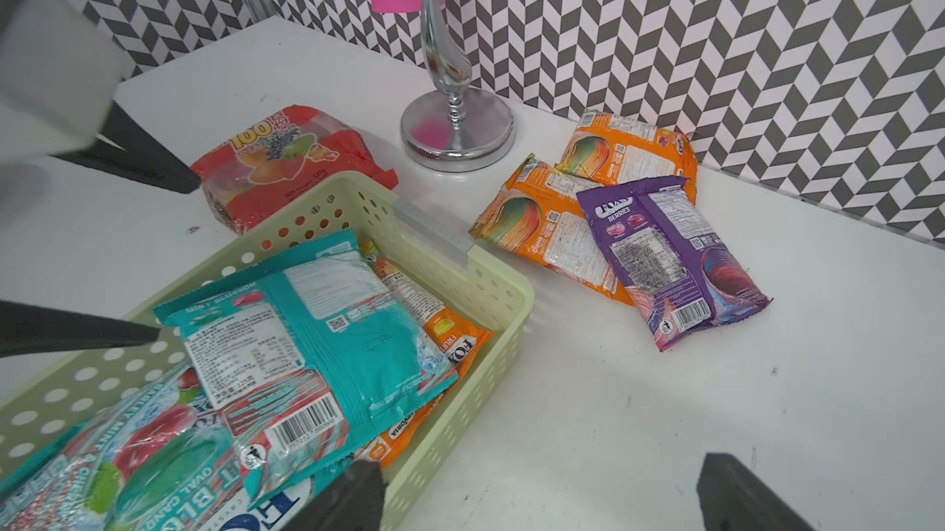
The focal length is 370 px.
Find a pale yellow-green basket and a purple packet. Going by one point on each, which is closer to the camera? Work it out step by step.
Pale yellow-green basket: pixel (478, 286), depth ≈ 29.5 cm
Purple packet: pixel (691, 288), depth ≈ 33.1 cm
Compare the depths: 29.5 < 33.1
Answer: pale yellow-green basket
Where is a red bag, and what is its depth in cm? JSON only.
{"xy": [299, 146], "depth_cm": 40.0}
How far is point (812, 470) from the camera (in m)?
0.277
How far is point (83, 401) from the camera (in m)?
0.248
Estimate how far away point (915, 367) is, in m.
0.331
